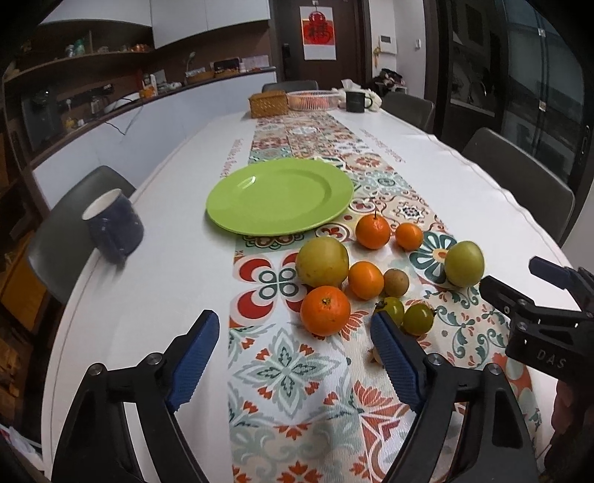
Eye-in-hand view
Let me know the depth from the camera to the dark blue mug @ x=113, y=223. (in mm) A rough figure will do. 245 millimeters
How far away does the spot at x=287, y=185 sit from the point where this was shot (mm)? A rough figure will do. 362 millimeters
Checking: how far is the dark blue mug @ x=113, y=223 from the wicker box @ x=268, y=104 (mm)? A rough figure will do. 812 millimeters
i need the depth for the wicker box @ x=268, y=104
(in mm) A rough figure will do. 802 millimeters
